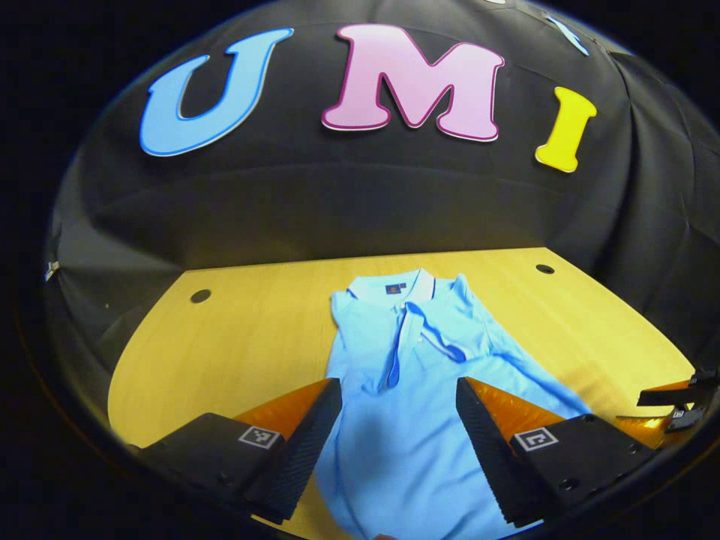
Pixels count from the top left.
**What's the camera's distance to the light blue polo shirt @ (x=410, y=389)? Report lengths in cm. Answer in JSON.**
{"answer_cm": 23.9}

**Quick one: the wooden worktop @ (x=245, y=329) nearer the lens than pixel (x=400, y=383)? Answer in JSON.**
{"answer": false}

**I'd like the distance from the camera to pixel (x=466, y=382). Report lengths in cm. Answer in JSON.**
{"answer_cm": 12.0}

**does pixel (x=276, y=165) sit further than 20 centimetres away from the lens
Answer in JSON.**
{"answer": true}

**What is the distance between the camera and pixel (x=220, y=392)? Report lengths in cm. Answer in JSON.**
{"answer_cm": 23.4}

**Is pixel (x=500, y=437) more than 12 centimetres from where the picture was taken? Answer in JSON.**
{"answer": false}

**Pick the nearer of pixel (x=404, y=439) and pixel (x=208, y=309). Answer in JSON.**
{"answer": "pixel (x=404, y=439)"}

